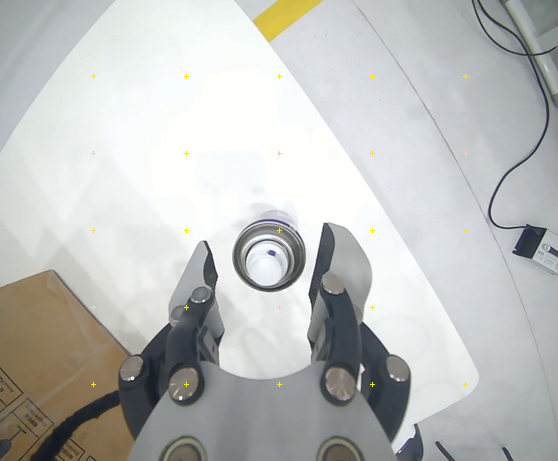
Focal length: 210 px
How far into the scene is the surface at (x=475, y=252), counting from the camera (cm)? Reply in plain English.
Roughly 83.8 cm.
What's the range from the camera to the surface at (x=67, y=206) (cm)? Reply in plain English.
The camera is 22.8 cm from the surface at (x=67, y=206).
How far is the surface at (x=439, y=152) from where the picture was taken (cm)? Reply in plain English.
The surface at (x=439, y=152) sits about 77.3 cm away.
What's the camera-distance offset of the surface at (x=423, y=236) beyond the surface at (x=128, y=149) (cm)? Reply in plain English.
Depth difference is 63.3 cm.
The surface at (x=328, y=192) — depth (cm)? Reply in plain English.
About 20.7 cm from the camera.
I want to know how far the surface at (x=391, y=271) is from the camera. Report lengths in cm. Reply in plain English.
Its depth is about 21.8 cm.
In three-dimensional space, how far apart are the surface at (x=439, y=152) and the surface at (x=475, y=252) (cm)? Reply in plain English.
That's roughly 44.9 cm.
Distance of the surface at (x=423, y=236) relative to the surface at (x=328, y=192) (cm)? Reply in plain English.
Estimated: 85.4 cm.
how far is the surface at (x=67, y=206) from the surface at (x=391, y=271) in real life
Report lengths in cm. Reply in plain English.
About 36.4 cm, straight-line.
